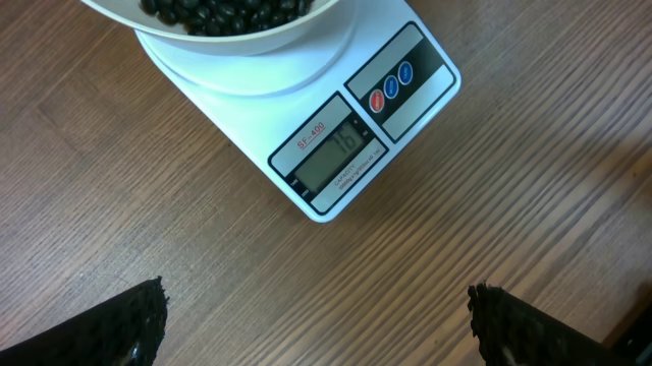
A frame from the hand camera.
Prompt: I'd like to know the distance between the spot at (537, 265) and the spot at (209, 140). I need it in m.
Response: Somewhere around 0.279 meters.

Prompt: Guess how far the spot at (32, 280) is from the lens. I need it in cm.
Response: 22.2 centimeters or so.

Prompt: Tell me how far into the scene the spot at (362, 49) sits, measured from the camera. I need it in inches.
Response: Maybe 8.7 inches.

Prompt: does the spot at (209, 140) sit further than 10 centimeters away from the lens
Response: Yes

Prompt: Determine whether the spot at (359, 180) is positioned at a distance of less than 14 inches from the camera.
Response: Yes

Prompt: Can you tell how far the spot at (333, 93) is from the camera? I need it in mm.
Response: 221 millimeters, roughly.

